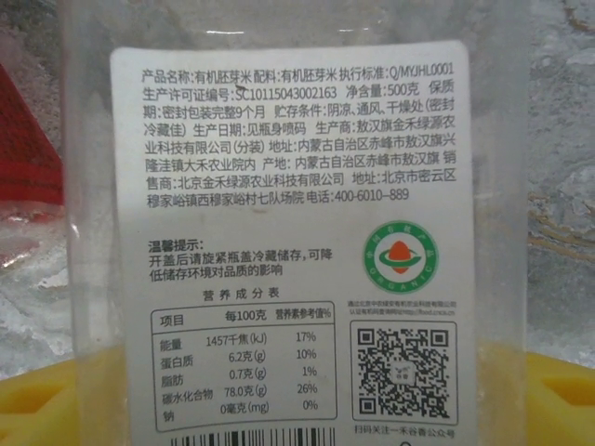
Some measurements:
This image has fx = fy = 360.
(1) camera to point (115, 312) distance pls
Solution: 115 mm
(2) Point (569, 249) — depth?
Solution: 118 mm
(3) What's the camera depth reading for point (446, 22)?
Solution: 117 mm
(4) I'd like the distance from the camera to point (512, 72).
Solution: 117 mm
